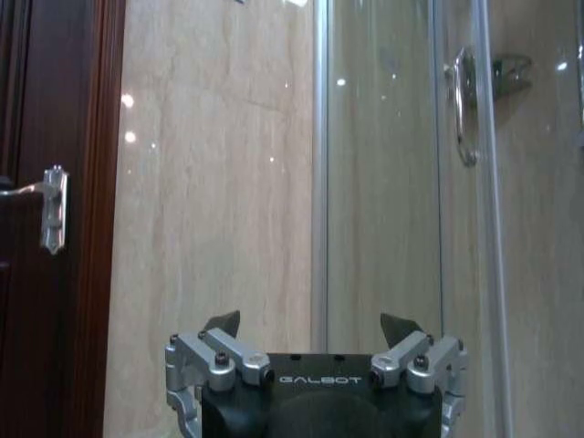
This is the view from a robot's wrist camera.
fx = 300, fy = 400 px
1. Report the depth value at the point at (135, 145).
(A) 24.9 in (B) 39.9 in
A
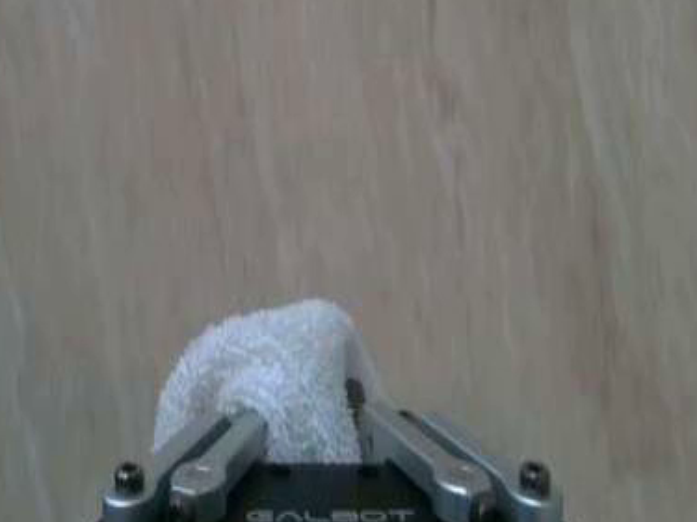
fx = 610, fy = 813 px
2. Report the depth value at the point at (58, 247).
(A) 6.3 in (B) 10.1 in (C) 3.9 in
B
